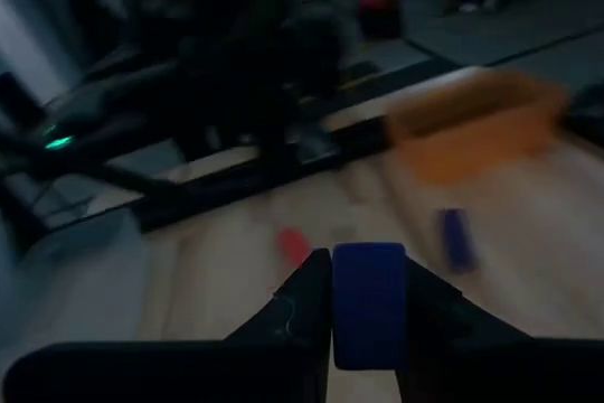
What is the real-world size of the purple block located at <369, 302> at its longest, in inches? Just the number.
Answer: 1.0
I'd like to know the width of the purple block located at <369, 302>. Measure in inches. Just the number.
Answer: 0.6
